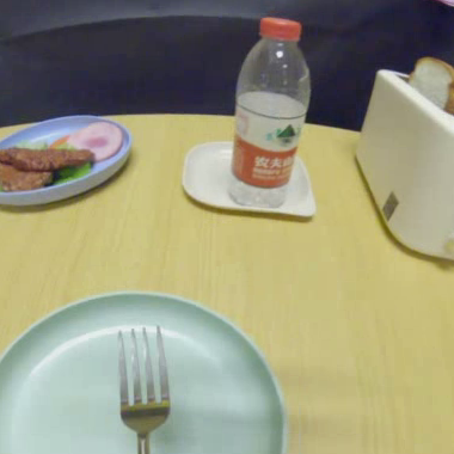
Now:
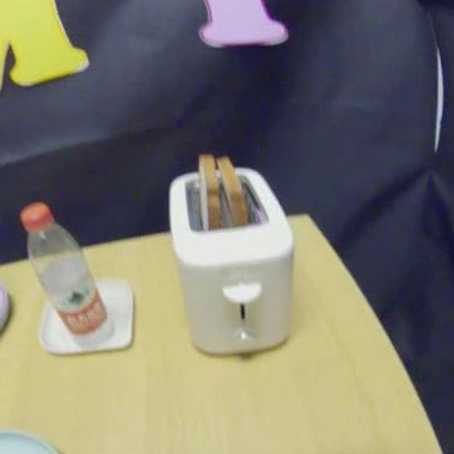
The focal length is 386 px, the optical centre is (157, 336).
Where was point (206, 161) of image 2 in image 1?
[430, 62]
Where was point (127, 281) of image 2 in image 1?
hidden
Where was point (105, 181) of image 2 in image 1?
hidden
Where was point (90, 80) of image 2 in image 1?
out of view
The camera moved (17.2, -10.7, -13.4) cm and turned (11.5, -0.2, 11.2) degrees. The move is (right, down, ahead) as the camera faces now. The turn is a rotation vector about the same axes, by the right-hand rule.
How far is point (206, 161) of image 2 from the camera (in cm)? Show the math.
Same point in image 1: (430, 62)
Lens distortion: too large to triangulate
Depth ≈ 41.3 cm
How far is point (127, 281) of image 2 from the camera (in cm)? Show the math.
Same point in image 1: hidden, so can't triangulate
Depth ≈ 60.8 cm
